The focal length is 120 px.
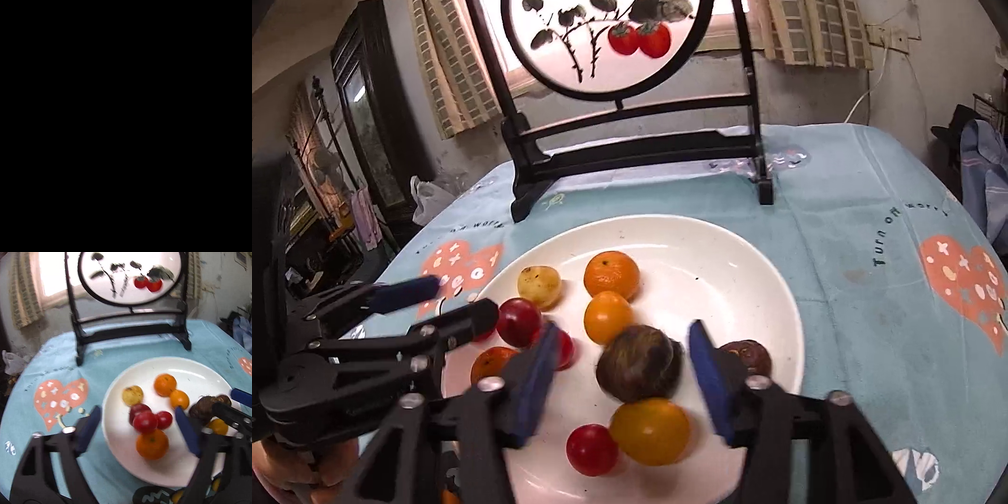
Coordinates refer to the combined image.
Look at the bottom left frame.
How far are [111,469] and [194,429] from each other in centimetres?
14.2

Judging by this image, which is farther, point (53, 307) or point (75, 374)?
point (53, 307)

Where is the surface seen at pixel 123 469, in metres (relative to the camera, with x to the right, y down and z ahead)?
(-0.007, 0.137, 0.139)

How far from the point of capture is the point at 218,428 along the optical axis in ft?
0.412

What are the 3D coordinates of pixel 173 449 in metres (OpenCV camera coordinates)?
(0.070, 0.112, 0.148)

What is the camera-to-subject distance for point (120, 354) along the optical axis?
338 millimetres

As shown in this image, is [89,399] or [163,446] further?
[89,399]

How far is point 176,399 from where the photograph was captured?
18.0 cm

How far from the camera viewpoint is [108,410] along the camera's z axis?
7.38 inches

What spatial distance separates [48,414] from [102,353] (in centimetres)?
22.7

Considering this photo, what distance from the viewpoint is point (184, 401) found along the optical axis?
0.175 m

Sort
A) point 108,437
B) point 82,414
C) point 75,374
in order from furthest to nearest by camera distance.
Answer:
point 75,374
point 82,414
point 108,437

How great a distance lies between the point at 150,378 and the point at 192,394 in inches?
3.75

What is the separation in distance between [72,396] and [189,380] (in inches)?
10.33

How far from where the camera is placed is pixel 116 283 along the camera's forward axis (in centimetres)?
25.2

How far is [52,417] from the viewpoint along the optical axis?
20.7 centimetres

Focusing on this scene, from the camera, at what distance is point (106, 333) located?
350mm
